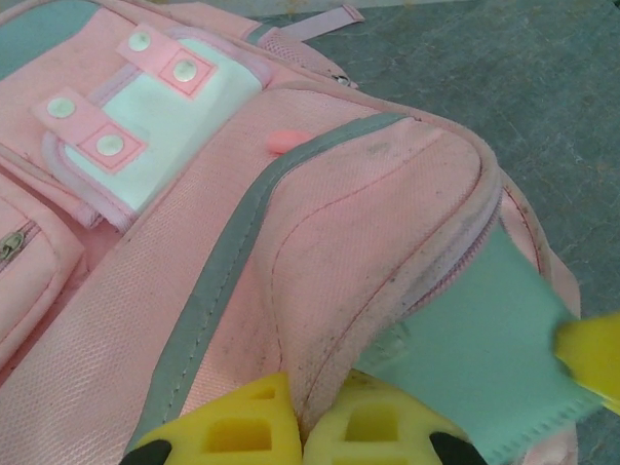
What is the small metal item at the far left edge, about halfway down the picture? A zipper pull
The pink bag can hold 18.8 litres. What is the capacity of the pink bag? The pink bag's capacity is 18.8 litres.
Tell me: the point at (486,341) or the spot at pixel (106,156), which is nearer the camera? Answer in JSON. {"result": "point at (486,341)"}
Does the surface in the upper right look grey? Yes, the surface in the upper right looks grey.
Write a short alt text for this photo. Yellow gripper fingers hold the edge of a pink bag's pocket, with a light green item sticking out.
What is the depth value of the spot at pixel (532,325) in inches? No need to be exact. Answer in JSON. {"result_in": 4}
